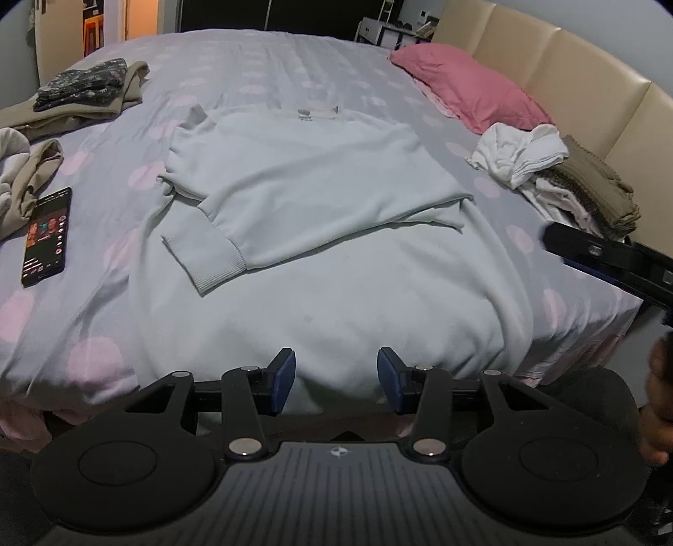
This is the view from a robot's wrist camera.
Tell me how far into the scene the pink pillow located at [467, 88] sits, measured from the camera. -> Around 85.8 centimeters
Do you think the spot at pixel [489, 431] or the dotted lilac bed located at [269, 63] is closer to the camera? -> The spot at pixel [489, 431]
Does the padded headboard located at [560, 72] fall at a range of less than 180 centimeters from the camera? -> Yes
distance from camera to the pale grey-blue sweatshirt located at [320, 210]? -> Around 39.4 centimeters
how far away is the spot at pixel [474, 41] from the camera in this shot -> Around 116.3 centimeters
Of the spot at pixel [476, 93] and the spot at pixel [398, 153], which one is farther from the camera? -> The spot at pixel [476, 93]
If you measured straight from the pale grey-blue sweatshirt located at [320, 210] to the dotted lilac bed located at [269, 63] with a ruler, what would you get? -> Around 78.1 centimeters
What's the range from the camera to the spot at pixel [239, 72]? -> Around 72.8 centimeters
